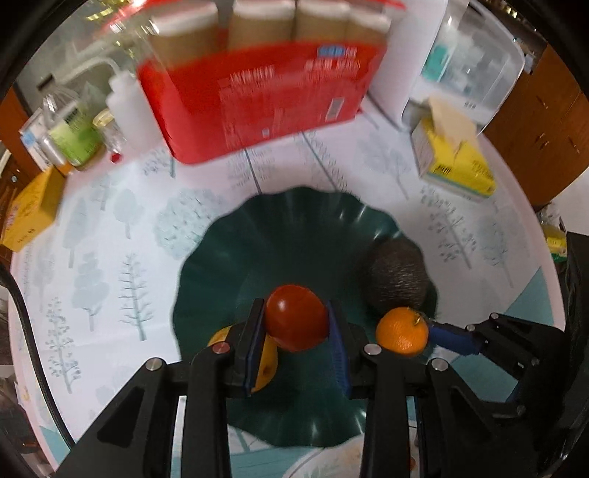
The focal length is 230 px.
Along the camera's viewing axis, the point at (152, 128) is 0.252 meters out.
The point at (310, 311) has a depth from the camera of 0.105 meters.
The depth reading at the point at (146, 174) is 0.248 meters.
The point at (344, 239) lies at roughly 0.220 meters from the camera.
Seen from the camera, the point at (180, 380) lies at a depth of 0.064 meters.
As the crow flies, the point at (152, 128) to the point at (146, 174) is 0.077 meters.
